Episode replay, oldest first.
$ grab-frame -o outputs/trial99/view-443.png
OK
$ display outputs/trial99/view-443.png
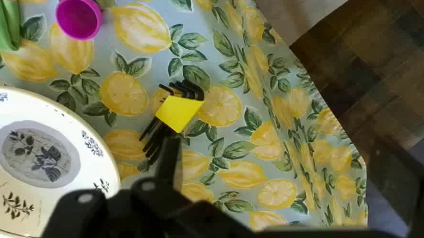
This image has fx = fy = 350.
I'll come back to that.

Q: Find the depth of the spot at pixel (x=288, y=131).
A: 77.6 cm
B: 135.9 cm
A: A
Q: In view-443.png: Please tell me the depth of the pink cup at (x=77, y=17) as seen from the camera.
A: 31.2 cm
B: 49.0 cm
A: B
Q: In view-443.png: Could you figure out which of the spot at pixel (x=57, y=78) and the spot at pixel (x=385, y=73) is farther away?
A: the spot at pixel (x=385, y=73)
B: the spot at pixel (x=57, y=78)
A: A
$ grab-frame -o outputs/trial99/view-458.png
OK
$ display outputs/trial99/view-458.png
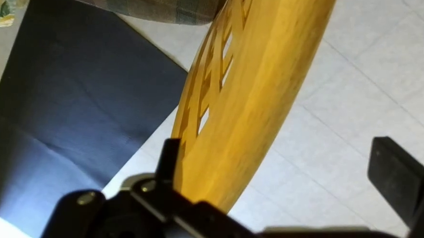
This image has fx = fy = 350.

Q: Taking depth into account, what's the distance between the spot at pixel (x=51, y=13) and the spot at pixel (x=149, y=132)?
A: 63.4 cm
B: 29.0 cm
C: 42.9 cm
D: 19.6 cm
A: A
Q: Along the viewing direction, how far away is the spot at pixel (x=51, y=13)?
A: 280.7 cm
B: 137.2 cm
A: B
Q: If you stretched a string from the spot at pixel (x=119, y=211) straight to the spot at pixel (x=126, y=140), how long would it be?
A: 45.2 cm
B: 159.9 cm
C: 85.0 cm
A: B
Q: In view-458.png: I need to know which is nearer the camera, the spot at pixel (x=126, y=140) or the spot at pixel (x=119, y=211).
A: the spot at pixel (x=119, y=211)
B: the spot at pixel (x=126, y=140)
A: A
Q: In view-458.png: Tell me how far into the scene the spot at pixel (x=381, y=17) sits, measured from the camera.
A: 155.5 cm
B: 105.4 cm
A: B
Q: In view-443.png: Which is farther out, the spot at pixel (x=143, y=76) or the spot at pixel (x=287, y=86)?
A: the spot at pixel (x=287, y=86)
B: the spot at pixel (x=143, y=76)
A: A
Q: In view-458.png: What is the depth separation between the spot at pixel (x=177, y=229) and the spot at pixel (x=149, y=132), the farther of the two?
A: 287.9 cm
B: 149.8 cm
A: B
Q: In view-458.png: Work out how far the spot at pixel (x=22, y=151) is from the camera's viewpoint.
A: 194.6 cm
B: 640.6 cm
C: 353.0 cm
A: A
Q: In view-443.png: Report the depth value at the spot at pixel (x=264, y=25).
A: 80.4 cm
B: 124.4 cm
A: A
